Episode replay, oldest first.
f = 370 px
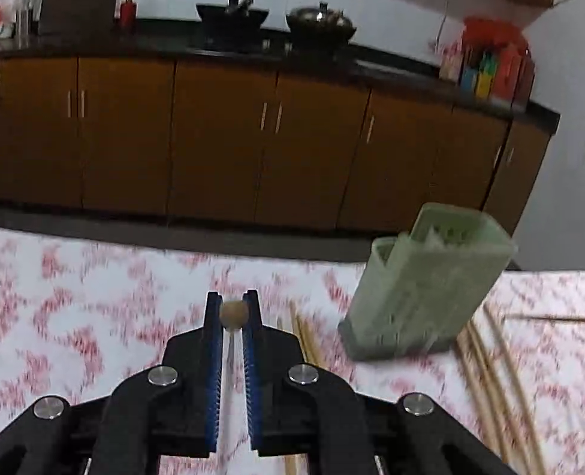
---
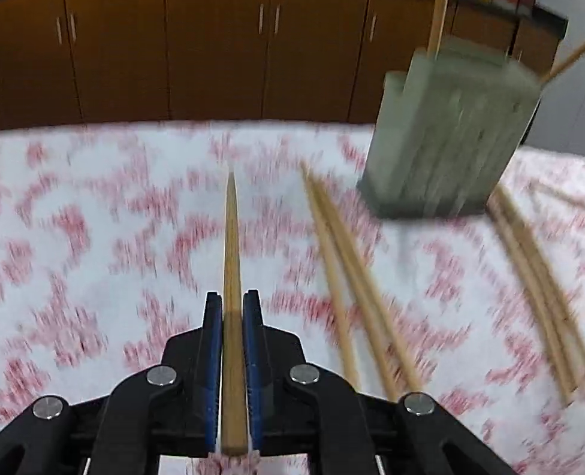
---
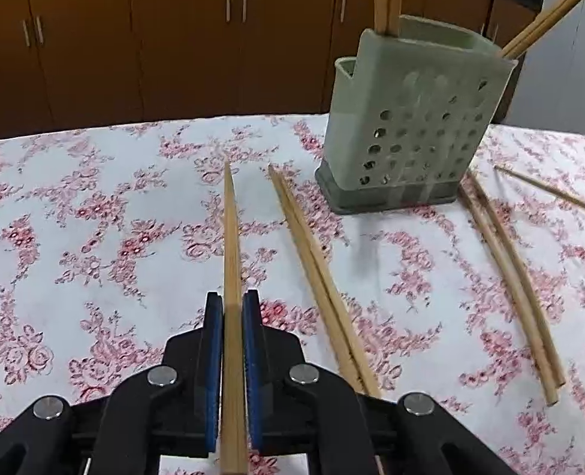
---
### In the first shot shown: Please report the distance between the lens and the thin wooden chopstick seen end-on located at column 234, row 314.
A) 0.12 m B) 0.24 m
A

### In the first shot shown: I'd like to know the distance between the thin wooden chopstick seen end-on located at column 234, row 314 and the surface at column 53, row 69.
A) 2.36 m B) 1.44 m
B

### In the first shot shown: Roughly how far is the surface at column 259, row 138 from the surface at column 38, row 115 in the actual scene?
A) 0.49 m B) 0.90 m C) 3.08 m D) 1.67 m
B

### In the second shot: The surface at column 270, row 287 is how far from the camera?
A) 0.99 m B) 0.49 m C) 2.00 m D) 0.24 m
D

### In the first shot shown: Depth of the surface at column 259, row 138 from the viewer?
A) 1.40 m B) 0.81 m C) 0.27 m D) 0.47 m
A

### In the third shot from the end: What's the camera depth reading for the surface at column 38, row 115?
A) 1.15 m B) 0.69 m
A

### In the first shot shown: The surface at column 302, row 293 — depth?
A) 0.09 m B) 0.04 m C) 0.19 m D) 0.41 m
D

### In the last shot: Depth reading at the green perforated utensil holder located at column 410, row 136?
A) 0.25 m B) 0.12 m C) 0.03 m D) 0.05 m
A

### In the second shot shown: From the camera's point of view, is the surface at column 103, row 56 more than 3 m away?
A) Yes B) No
B

